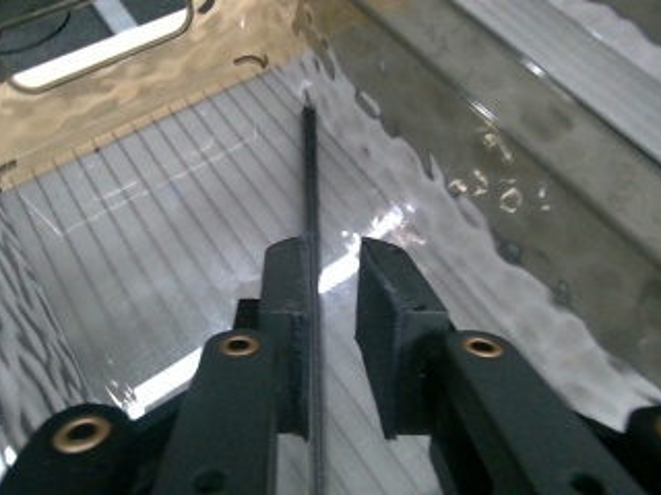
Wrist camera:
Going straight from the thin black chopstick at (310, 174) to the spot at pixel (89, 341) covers 121 millimeters.
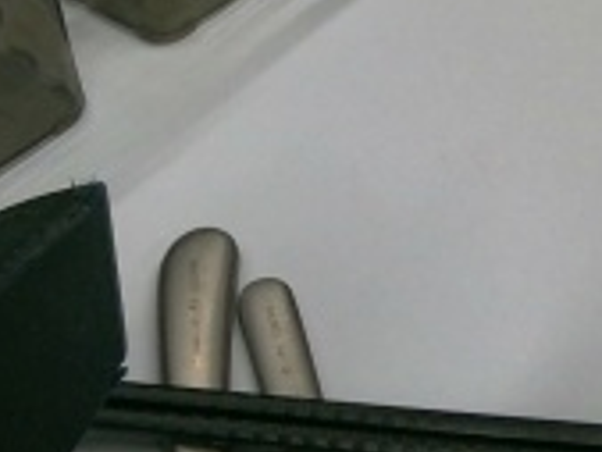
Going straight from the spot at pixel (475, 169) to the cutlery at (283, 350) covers 79 millimeters.
